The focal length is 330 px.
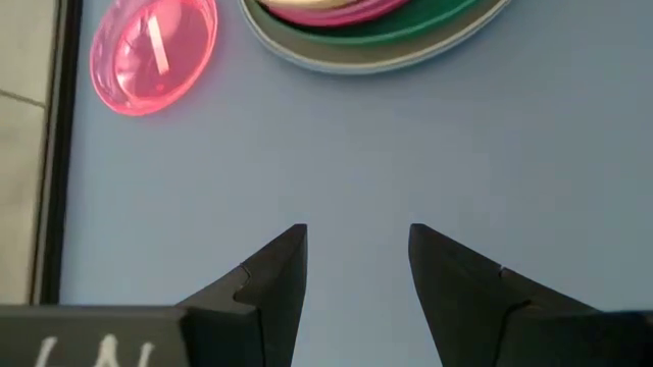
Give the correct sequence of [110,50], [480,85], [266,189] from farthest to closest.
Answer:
[110,50] → [266,189] → [480,85]

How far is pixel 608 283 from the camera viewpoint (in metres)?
0.199

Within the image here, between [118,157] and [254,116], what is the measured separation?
0.156 meters

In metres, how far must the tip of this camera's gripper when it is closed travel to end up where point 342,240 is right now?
0.143

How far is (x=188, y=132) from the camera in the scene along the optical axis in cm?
31.4

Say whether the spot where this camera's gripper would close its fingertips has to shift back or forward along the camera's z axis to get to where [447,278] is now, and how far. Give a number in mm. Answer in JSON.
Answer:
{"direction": "back", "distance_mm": 31}

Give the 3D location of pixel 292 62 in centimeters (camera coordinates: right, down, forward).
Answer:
(-3.3, -11.2, 29.5)

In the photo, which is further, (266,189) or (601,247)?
(266,189)

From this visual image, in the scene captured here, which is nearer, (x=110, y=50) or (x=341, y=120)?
(x=341, y=120)

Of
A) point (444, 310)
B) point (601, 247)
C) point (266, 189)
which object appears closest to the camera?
point (444, 310)

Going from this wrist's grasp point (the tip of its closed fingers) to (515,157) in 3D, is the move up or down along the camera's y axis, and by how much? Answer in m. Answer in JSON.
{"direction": "up", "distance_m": 0.040}

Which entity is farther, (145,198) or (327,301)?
(145,198)

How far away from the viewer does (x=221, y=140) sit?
301 mm

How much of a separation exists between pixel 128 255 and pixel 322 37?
0.863 ft

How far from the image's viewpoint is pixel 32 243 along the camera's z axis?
32.4 centimetres

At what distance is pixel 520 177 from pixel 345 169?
0.124 meters

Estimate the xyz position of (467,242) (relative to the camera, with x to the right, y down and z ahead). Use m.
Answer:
(0.095, 0.038, 0.226)

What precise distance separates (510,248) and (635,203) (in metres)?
0.077

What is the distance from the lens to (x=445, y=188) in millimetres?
237

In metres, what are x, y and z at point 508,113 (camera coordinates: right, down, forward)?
(0.128, -0.053, 0.234)

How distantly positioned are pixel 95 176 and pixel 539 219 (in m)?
0.401

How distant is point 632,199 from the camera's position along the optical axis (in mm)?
204

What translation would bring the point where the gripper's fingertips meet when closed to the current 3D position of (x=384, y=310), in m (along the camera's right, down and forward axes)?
(0.029, 0.068, 0.124)

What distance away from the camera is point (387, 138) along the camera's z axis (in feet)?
0.843

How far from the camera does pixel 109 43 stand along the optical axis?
36.2cm

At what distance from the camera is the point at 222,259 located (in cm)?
27.7

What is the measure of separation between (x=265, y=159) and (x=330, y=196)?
0.067 m
